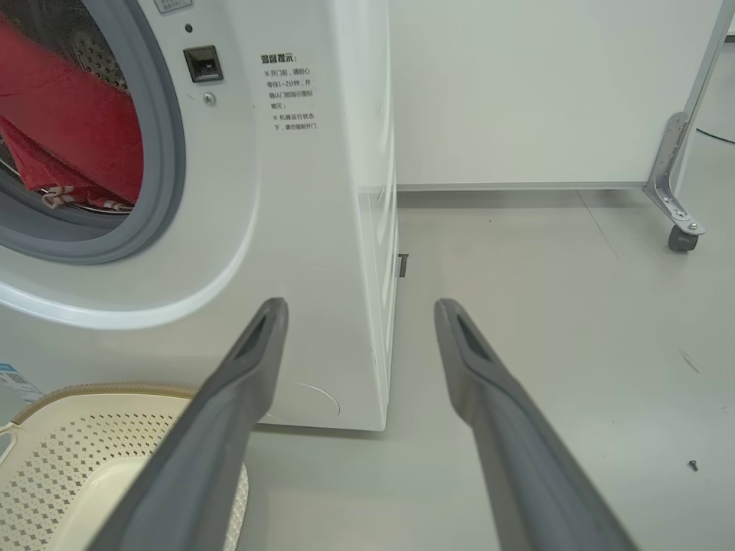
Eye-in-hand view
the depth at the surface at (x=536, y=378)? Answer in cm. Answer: ~55.3cm
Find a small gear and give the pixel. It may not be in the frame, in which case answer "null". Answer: null
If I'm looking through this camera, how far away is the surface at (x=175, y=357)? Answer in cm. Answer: ~40.1cm
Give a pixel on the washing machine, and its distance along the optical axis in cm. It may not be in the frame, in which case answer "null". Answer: (x=315, y=191), 25.8cm
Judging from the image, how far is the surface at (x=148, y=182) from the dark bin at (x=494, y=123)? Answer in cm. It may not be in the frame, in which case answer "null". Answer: null
